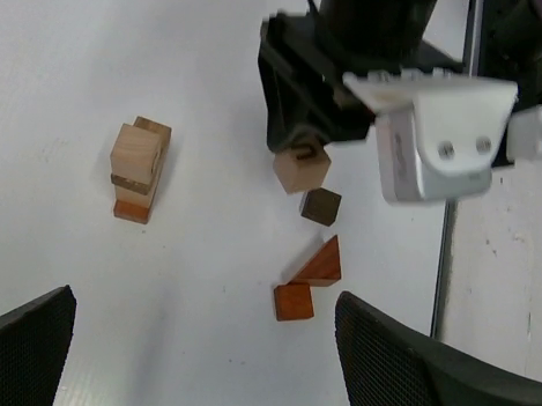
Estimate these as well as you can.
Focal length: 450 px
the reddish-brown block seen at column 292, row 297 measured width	3.1 cm
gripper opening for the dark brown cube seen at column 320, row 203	3.4 cm
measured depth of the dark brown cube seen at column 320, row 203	42.6 cm
